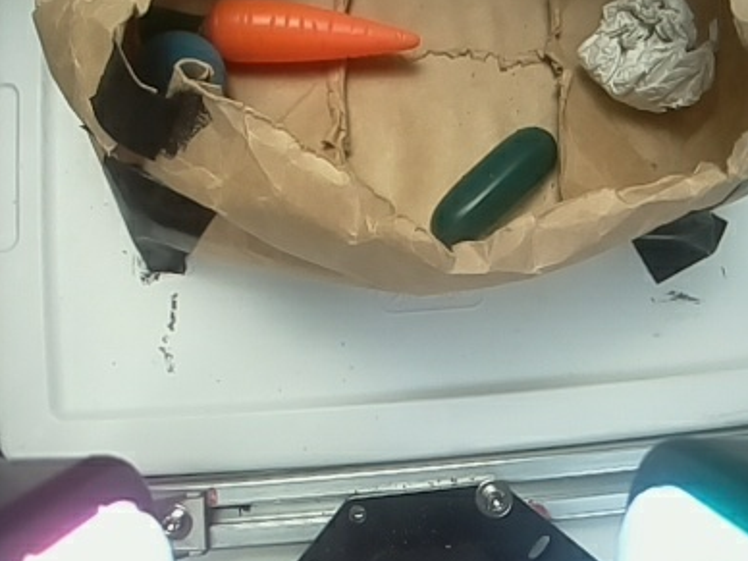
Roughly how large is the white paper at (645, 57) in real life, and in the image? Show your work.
Real size ≈ 4.7 cm
Edges: (610, 94), (691, 12)
Size in the image = √((691 - 610)² + (94 - 12)²) = 115 px
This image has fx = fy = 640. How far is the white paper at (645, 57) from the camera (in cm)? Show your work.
Depth = focal length × real size / size in the image = 640 × 4.7 / 115 = 26.2 cm
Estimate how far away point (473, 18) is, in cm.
30.9
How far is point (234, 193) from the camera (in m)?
0.186
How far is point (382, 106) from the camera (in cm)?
30.6
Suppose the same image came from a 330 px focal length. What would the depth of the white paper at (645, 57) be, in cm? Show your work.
Depth = focal length × real size / size in the image = 330 × 4.7 / 115 = 13.5 cm
